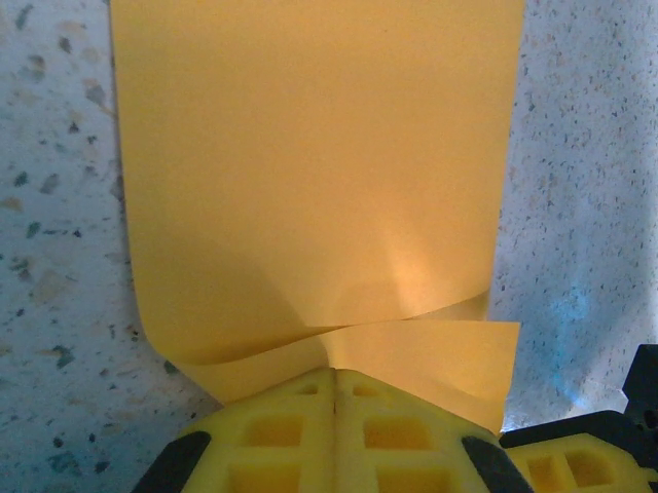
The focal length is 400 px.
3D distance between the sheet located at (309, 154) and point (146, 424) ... 0.059 m
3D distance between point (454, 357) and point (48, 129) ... 0.113 m
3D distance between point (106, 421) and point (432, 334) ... 0.081 m
